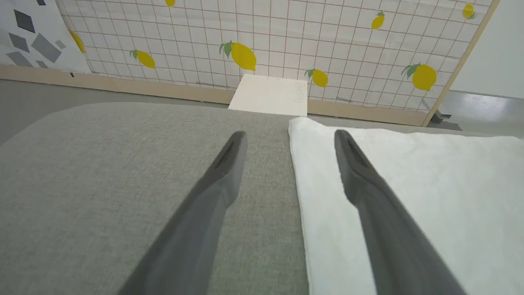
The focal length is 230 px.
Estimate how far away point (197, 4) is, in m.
0.64
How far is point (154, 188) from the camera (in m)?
0.19
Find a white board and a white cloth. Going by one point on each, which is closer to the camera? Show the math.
White board: at (270, 96), depth ≈ 68.7 cm
White cloth: at (425, 203), depth ≈ 18.6 cm
Depths: 18.6 < 68.7
Closer to the camera: white cloth
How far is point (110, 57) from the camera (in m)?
0.78
